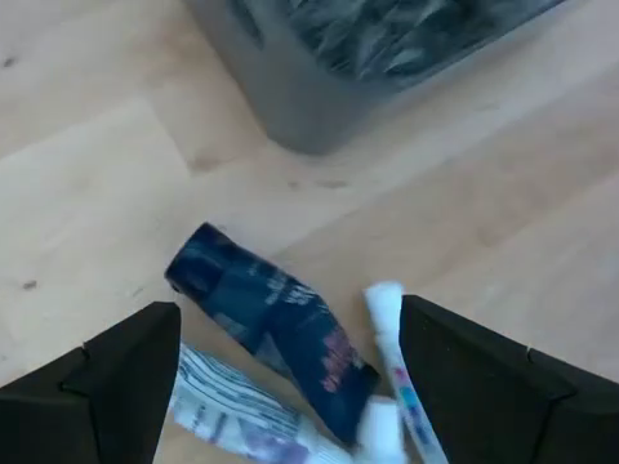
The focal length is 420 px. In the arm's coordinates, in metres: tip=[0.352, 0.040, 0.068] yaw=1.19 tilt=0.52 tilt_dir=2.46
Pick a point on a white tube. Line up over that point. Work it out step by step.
White tube: pixel (390, 367)
Going straight down, the gripper lands at: (250, 306)
Offset right in the image ≈ 0.061 m
Offset up in the image ≈ -0.027 m
Image right, in the arm's axes = (cos(yaw), sin(yaw)) = (cos(1.19), sin(1.19)) = (0.372, 0.928)
Image up, in the arm's axes = (-sin(yaw), cos(yaw)) = (-0.928, 0.372)
Move = offset right * image right + offset up * image up = 0.061 * (0.372, 0.928) + (-0.027) * (-0.928, 0.372) = (0.048, 0.047) m
New position = tip + move = (0.352, 0.040) + (0.048, 0.047) = (0.400, 0.087) m
Distance to move = sqrt(0.048^2 + 0.047^2) = 0.067 m
Lined up to begin with (within 0.02 m)? 0.067 >= 0.02, so no
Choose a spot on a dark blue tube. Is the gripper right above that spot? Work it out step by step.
Dark blue tube: pixel (266, 321)
Going straight down, the gripper lands at: (250, 306)
Offset right in the image ≈ 0.006 m
Offset up in the image ≈ -0.006 m
Image right, in the arm's axes = (cos(yaw), sin(yaw)) = (cos(1.19), sin(1.19)) = (0.372, 0.928)
Image up, in the arm's axes = (-sin(yaw), cos(yaw)) = (-0.928, 0.372)
Move = offset right * image right + offset up * image up = 0.006 * (0.372, 0.928) + (-0.006) * (-0.928, 0.372) = (0.008, 0.003) m
New position = tip + move = (0.352, 0.040) + (0.008, 0.003) = (0.360, 0.043) m
Distance to move = sqrt(0.008^2 + 0.003^2) = 0.009 m
Lined up (within 0.02 m)? 0.009 < 0.02, so yes
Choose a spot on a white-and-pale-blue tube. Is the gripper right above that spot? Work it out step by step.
White-and-pale-blue tube: pixel (219, 411)
Going straight down, the gripper lands at: (250, 306)
Offset right in the image ≈ -0.011 m
Offset up in the image ≈ -0.042 m
Image right, in the arm's axes = (cos(yaw), sin(yaw)) = (cos(1.19), sin(1.19)) = (0.372, 0.928)
Image up, in the arm's axes = (-sin(yaw), cos(yaw)) = (-0.928, 0.372)
Move = offset right * image right + offset up * image up = -0.011 * (0.372, 0.928) + (-0.042) * (-0.928, 0.372) = (0.035, -0.026) m
New position = tip + move = (0.352, 0.040) + (0.035, -0.026) = (0.387, 0.014) m
Distance to move = sqrt(0.035^2 + (-0.026)^2) = 0.044 m
Lined up (within 0.02 m)? 0.044 >= 0.02, so no
